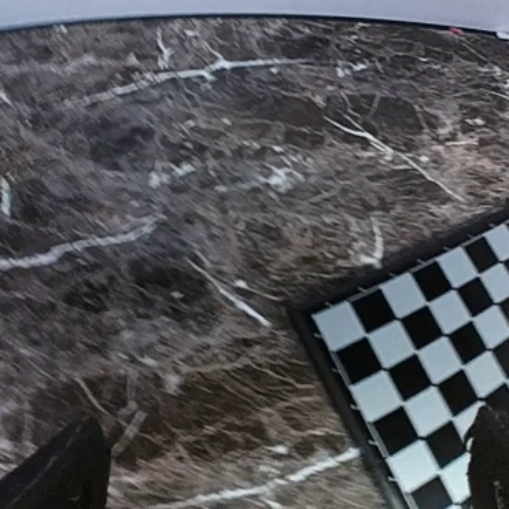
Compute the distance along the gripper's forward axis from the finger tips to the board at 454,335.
9.0 inches.
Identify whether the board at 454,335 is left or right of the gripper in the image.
Right.
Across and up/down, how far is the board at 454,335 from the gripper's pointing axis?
Right: 5.8 inches, then down: 6.7 inches.
